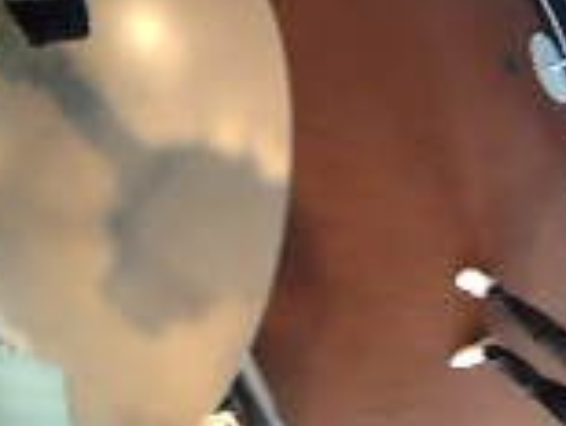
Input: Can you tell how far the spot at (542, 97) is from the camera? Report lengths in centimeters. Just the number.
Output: 122.1
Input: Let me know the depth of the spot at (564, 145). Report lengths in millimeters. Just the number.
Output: 1249
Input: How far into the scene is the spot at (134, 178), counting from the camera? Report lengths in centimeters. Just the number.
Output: 25.6
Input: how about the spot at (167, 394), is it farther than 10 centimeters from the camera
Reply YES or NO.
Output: YES
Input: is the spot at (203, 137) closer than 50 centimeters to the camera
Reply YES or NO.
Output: YES
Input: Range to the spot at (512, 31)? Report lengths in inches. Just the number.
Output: 47.0
